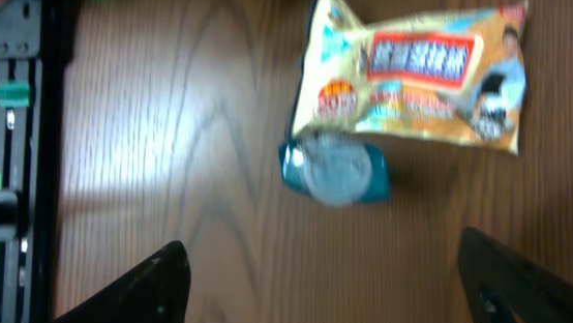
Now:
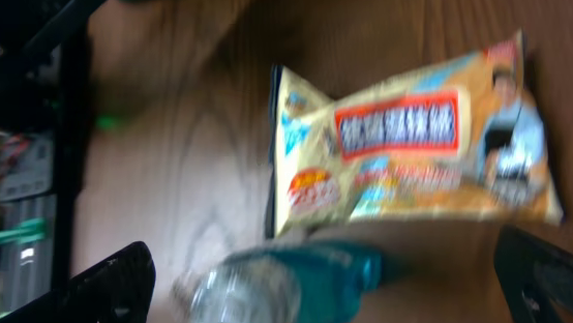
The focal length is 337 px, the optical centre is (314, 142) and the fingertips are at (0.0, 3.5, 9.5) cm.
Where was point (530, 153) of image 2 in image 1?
[510, 101]
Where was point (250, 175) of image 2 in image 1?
[263, 78]
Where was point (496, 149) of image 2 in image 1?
[485, 93]
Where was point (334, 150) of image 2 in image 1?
[363, 68]
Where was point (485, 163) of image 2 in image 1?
[476, 102]
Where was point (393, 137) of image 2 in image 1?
[414, 66]
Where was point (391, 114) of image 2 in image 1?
[417, 46]
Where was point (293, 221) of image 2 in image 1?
[315, 123]
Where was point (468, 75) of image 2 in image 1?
[486, 26]
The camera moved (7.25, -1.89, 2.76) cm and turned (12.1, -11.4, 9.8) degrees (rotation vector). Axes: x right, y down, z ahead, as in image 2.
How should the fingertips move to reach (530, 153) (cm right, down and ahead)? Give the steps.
In image 1: (510, 101)
Lens distortion: small
With the camera's turn undone = (510, 101) rotated by (-12.1, 11.4, -9.8) degrees = (603, 128)
Parallax in x = 603 - 530 = 73 px
Pixels from centre = 603 - 314 = 289 px
Depth = (focal length * move right - pixels from centre * move ahead) / parallax = (337 * 7.25 - 289 * 2.76) / 73 = (2443.25 - 797.64) / 73 = 1645.61 / 73 = 22.5 cm
Right of the camera ≈ 14.6 cm
Down from the camera ≈ 0.8 cm
Offset = (right, down, depth) - fingertips = (14.6, 0.8, 22.5) - (0.0, 3.5, 9.5) = (14.6, -2.7, 13.0) cm
If I closed now, would that point be between the fingertips? no
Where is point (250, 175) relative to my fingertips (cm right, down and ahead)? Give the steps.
In image 1: (263, 78)
Lens distortion: small
With the camera's turn undone = (263, 78) rotated by (-12.1, 11.4, -9.8) degrees = (327, 154)
Parallax in x = 327 - 250 = 77 px
Pixels from centre = 327 - 314 = 13 px
Depth = (focal length * move right - pixels from centre * move ahead) / parallax = (337 * 7.25 - 13 * 2.76) / 77 = (2443.25 - 35.88) / 77 = 2407.37 / 77 = 31.3 cm
Right of the camera = (x - centre x) * depth / focal length = (250 - 314) * 31.3 / 337 = -5.9 cm
Down from the camera = (y - centre y) * depth / focal length = (175 - 142) * 31.3 / 337 = 3.1 cm
Offset = (right, down, depth) - fingertips = (-5.9, 3.1, 31.3) - (0.0, 3.5, 9.5) = (-5.9, -0.4, 21.8) cm
If I closed now, would that point be between the fingertips? no
